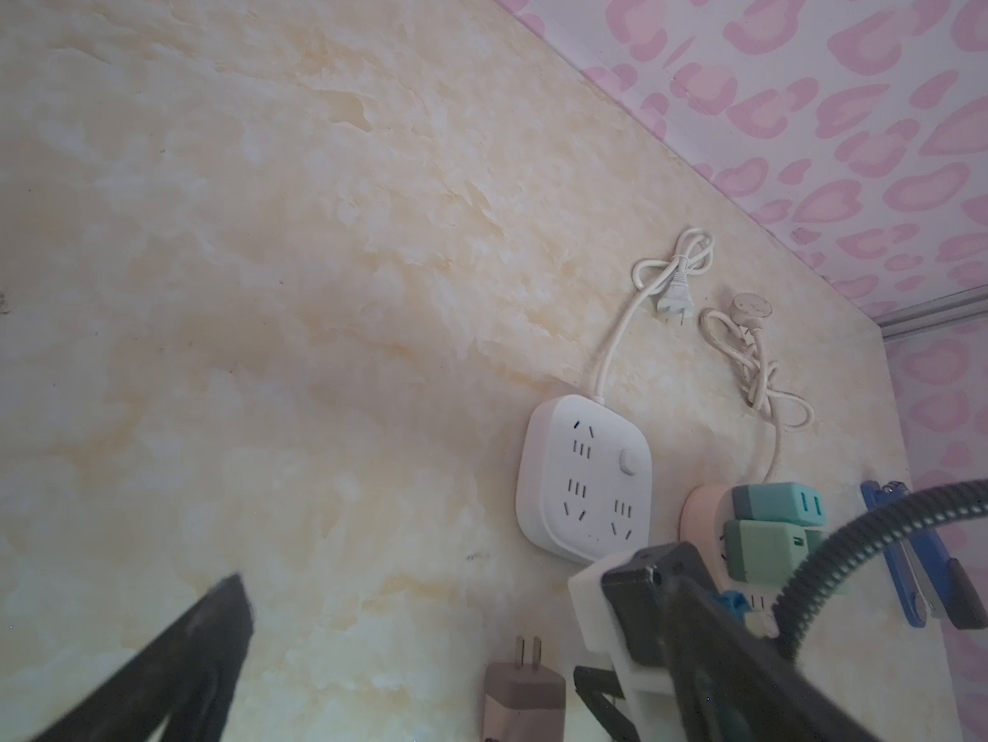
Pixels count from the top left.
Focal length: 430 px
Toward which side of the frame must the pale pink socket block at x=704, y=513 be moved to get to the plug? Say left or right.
left
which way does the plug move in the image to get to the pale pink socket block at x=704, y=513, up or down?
up
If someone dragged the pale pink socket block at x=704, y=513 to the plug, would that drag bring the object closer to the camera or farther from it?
closer
